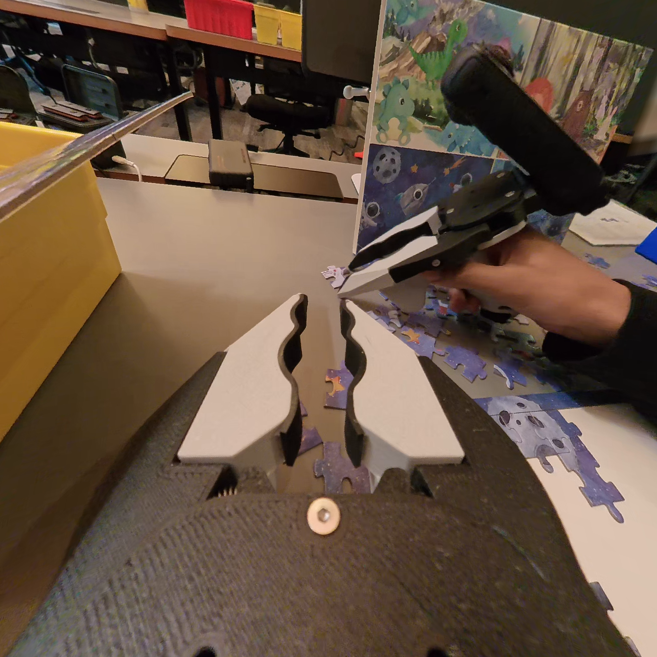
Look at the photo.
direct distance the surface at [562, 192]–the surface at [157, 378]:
11.3 inches
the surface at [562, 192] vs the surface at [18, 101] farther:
The surface at [18, 101]
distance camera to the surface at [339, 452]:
6.8 inches
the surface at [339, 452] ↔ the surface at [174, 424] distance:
4.9 inches
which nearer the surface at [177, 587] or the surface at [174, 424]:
The surface at [177, 587]
